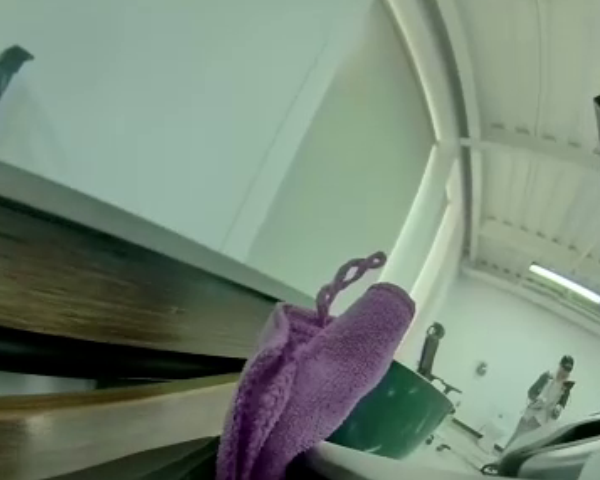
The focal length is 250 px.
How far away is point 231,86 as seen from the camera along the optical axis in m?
0.64

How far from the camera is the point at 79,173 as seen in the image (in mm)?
407

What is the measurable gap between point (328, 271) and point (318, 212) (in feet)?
1.28

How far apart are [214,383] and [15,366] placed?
138 mm

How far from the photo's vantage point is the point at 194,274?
12.8cm

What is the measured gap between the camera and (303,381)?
7.5cm

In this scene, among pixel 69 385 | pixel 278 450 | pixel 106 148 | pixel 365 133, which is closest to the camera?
pixel 278 450

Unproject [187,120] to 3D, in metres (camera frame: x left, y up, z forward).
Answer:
(0.251, 0.301, 0.570)

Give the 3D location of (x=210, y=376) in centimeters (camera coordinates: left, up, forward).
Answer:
(6.7, -10.6, 16.9)

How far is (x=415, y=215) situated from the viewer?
7.644 feet

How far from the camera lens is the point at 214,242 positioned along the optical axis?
696 millimetres

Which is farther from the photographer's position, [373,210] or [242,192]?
[373,210]

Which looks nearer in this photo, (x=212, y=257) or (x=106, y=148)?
(x=212, y=257)

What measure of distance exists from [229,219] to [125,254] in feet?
2.08

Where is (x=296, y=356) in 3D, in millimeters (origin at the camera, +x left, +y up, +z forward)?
(0, -39, 80)

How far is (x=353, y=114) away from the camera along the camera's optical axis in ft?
4.24

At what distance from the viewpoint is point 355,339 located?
3.40 inches

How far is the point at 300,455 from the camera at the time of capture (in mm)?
65

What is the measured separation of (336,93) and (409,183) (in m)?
1.19

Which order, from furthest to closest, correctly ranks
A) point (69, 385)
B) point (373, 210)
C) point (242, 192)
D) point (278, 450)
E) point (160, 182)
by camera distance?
point (373, 210) > point (242, 192) > point (160, 182) > point (69, 385) > point (278, 450)

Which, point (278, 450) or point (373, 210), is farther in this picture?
point (373, 210)

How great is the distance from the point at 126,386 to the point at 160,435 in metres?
0.04

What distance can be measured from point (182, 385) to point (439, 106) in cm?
257.2
